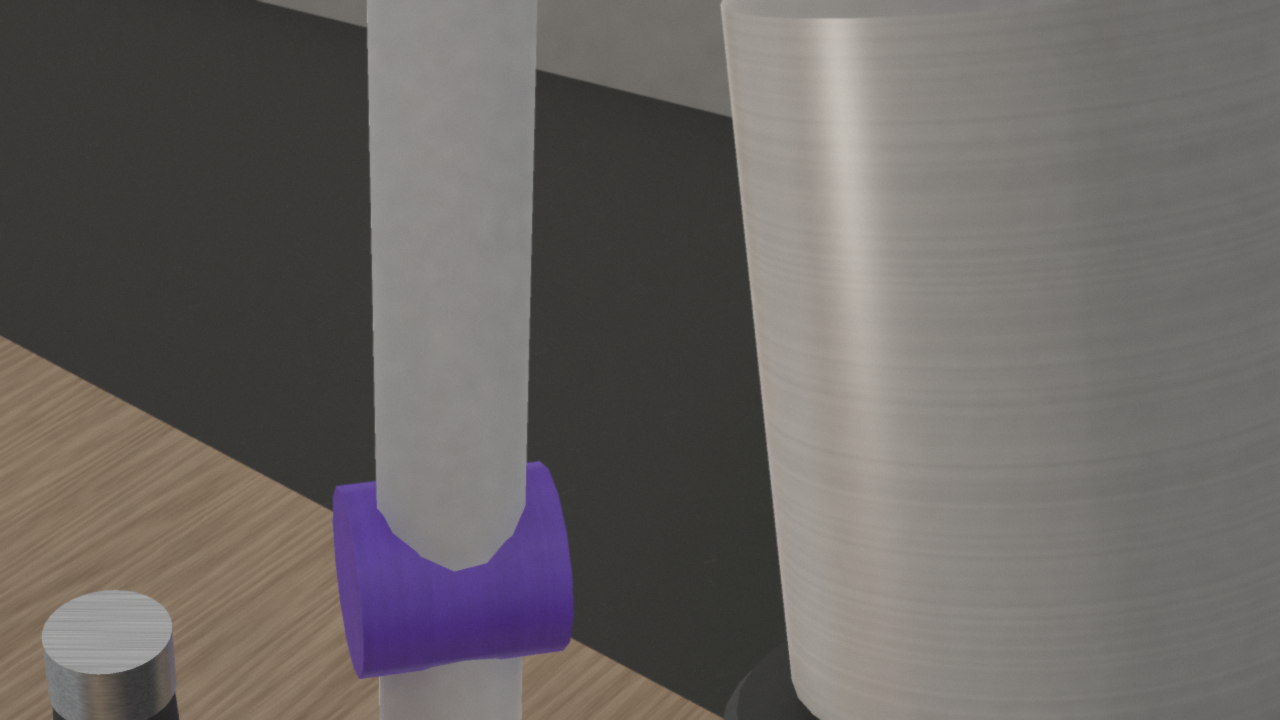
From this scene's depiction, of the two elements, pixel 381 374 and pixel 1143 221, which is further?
pixel 381 374

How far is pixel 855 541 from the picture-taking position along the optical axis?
23.9cm

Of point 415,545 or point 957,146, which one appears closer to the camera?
point 957,146

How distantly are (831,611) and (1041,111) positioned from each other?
2.19 inches

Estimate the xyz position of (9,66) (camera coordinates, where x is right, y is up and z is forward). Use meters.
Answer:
(-0.797, 0.371, 3.164)

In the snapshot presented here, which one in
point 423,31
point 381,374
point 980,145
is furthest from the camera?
point 381,374

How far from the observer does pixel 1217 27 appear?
220 mm

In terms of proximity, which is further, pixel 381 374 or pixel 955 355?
pixel 381 374

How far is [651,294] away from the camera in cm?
279.1

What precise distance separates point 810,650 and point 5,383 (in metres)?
0.86

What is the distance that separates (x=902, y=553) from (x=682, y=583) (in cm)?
215.2

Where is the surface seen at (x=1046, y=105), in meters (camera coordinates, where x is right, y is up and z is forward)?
(0.035, 0.022, 0.219)

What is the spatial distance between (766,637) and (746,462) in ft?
0.89

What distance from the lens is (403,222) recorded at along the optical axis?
635 mm

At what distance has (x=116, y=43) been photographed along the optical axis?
3.23 meters

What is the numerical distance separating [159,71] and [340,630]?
2332mm

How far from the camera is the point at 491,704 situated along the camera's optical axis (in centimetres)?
73.1

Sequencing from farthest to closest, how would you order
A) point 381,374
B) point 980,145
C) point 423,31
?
point 381,374, point 423,31, point 980,145

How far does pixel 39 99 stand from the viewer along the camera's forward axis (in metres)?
3.10

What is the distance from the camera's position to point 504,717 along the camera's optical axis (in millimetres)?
739

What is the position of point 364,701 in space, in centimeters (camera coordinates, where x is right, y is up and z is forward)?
(-10.0, -12.4, 90.8)

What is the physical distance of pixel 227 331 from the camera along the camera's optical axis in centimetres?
269.5

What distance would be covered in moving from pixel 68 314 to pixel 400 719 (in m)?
2.06
